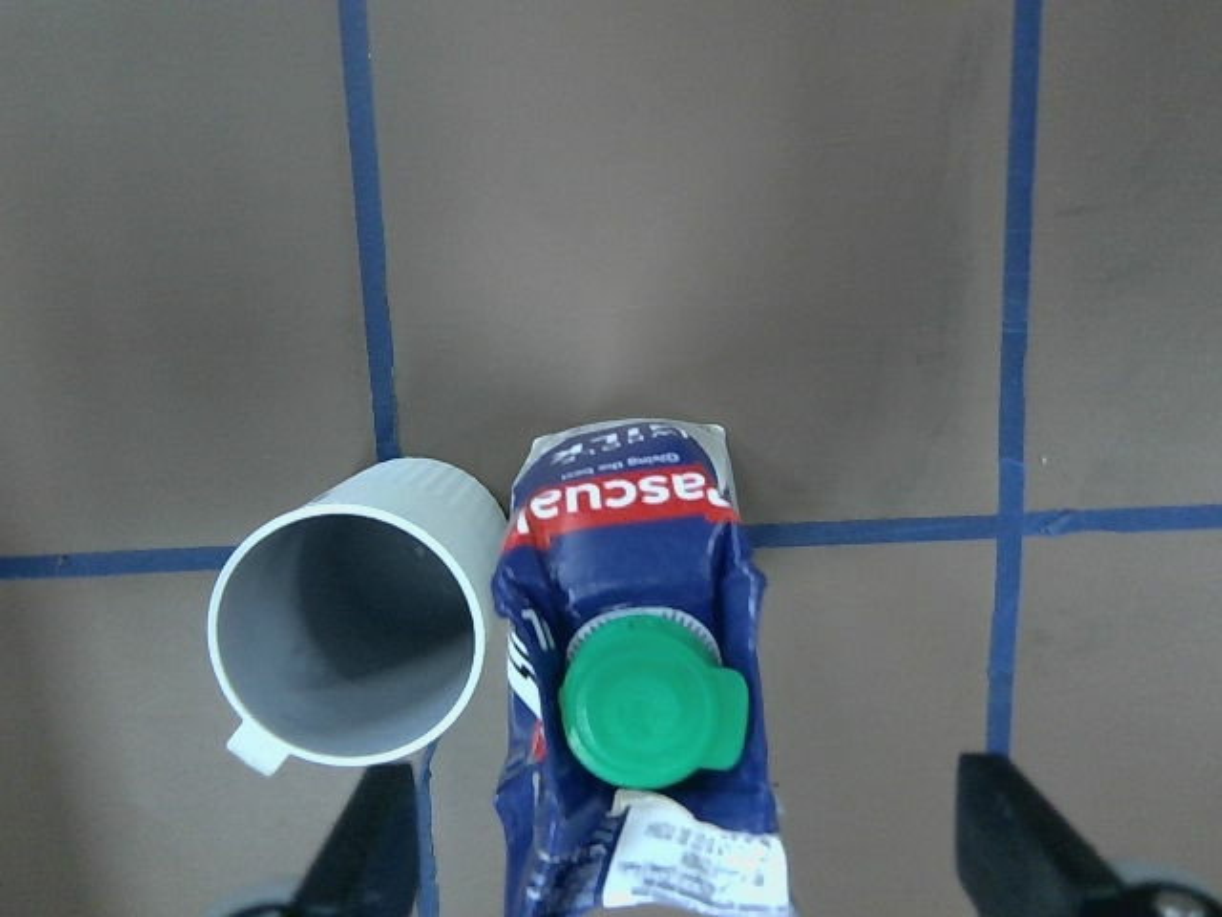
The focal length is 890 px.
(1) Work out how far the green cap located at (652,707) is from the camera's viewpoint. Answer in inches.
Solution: That's 6.4 in.
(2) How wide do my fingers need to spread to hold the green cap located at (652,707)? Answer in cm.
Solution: I'd estimate 3.5 cm.
